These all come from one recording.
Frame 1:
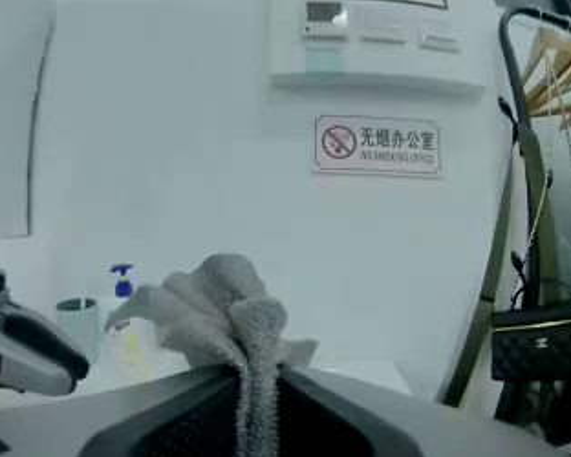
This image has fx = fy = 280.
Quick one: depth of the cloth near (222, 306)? around 11.4 centimetres
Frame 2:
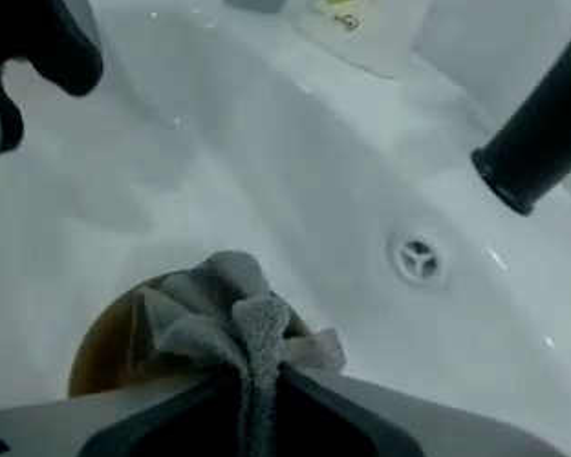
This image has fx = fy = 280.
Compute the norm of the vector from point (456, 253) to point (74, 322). around 21.8 centimetres
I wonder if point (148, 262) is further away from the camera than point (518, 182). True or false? true
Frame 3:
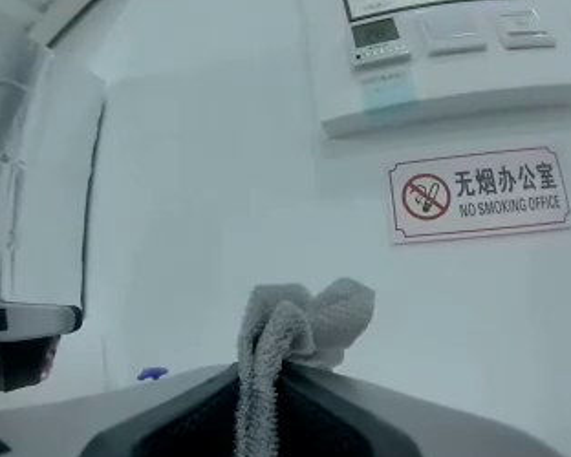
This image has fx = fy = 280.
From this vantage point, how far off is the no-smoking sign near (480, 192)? around 34.0 centimetres
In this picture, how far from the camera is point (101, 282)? around 55.0 centimetres
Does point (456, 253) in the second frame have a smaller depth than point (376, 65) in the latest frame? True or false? true
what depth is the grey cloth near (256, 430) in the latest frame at around 8.9 centimetres
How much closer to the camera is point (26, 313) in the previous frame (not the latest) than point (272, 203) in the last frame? 30.8 centimetres
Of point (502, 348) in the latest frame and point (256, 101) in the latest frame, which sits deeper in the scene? point (256, 101) in the latest frame
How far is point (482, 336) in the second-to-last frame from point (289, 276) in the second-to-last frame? around 12.3 centimetres
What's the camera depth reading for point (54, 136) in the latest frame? around 52.4 centimetres
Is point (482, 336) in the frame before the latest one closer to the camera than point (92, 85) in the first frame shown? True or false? true
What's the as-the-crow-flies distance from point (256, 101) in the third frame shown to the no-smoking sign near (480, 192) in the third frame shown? around 40.0 centimetres
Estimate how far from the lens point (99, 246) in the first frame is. around 52.4 centimetres
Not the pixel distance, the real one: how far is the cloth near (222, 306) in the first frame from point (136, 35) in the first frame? around 70.3 centimetres
